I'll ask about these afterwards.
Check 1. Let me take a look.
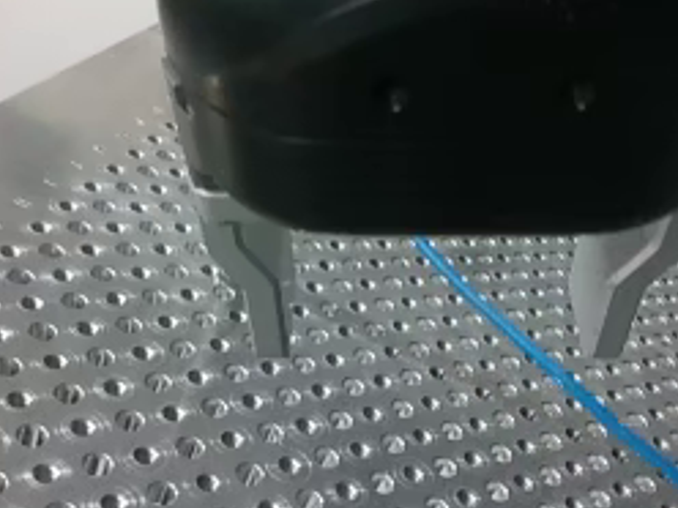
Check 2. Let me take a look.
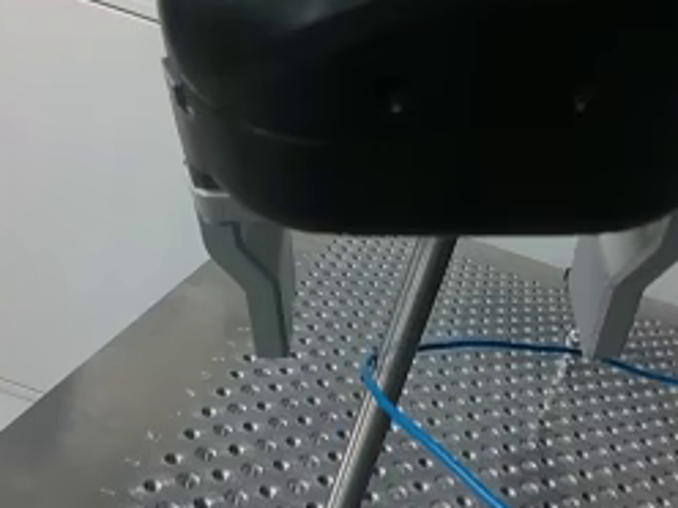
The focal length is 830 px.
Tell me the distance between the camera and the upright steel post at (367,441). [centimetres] 27.2
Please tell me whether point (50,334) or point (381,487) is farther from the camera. point (50,334)
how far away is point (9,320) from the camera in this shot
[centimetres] 140.4
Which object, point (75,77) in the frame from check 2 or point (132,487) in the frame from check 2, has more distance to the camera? point (75,77) in the frame from check 2
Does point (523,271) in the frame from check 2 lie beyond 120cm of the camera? no
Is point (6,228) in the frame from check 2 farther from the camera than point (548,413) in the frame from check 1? yes
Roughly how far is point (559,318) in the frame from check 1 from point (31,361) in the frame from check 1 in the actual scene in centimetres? 24.5
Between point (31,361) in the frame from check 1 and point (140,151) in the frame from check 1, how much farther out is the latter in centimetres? 12.9
